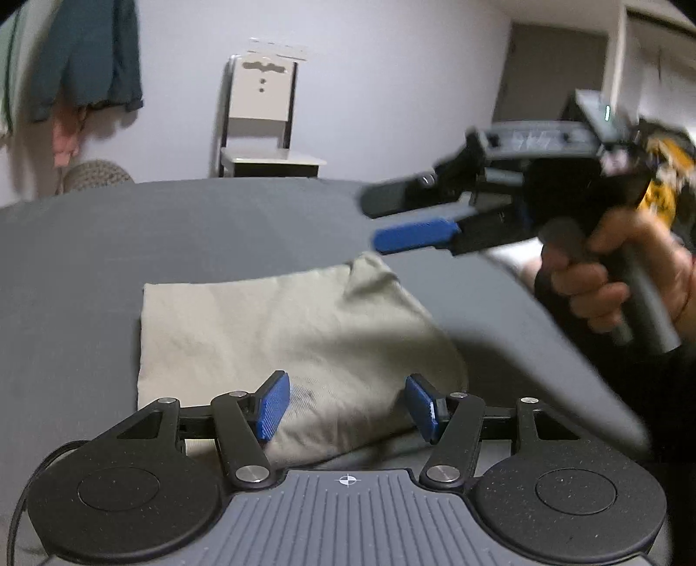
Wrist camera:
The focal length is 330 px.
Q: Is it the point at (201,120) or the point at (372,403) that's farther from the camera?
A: The point at (201,120).
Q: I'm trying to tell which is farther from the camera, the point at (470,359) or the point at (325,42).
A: The point at (325,42).
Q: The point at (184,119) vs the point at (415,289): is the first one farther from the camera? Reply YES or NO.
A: YES.
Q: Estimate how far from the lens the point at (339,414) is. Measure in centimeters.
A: ~16 centimetres.
